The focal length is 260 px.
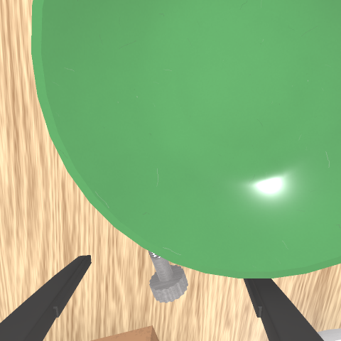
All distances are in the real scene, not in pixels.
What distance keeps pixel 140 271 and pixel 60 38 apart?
119mm

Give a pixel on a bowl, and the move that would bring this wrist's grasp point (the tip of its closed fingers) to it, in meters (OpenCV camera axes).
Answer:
(233, 125), offset (0.032, -0.066, -0.012)

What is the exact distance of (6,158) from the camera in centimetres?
13.4

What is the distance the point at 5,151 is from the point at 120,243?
75mm

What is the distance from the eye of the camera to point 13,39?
11.9 cm

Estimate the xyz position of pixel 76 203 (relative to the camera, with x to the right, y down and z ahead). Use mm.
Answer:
(-49, 17, 138)

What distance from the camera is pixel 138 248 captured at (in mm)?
143

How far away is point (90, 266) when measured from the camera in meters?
0.148

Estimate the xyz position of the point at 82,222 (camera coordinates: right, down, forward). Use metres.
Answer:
(-0.047, 0.028, 0.141)

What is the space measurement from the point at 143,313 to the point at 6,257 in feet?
0.275

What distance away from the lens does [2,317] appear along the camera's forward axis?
0.160 metres

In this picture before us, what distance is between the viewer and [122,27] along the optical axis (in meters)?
0.100

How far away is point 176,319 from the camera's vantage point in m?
0.154

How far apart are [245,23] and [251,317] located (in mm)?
156

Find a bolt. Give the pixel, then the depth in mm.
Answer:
(167, 280), 132 mm

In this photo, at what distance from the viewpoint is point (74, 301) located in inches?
6.09
